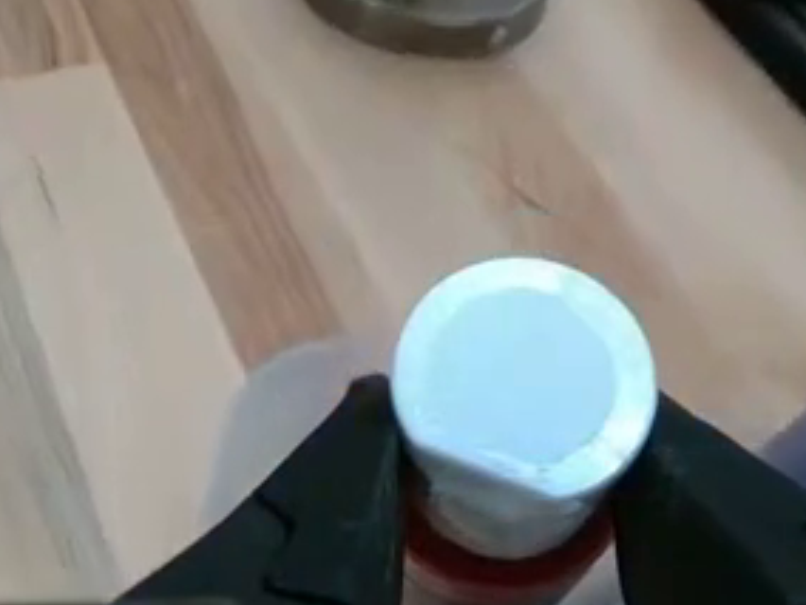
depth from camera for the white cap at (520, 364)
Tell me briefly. Measured from the camera, the white cap at (520, 364) is 9.2 centimetres away.
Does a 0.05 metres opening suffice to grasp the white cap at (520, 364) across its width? yep
